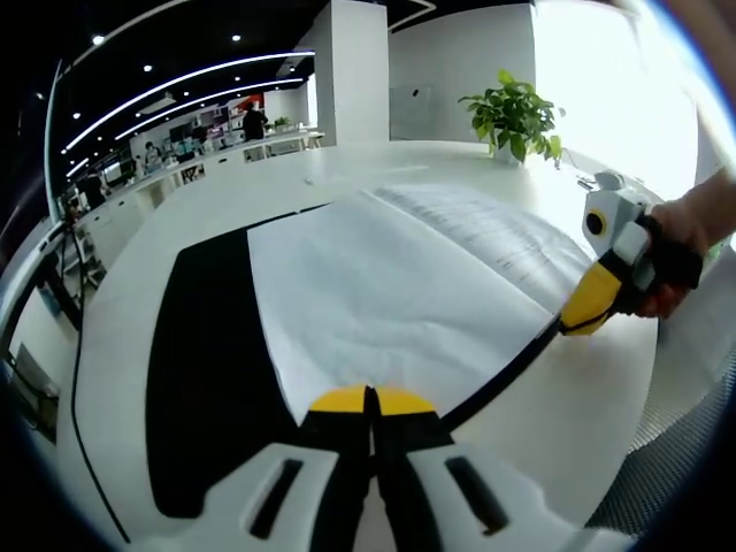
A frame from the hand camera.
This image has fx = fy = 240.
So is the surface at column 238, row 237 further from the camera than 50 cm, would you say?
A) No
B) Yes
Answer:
A
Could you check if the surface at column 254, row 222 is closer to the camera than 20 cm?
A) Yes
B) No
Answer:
B
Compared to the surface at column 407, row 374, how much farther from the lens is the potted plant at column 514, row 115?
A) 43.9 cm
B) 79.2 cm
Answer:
A
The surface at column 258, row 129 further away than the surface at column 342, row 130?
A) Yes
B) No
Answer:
A
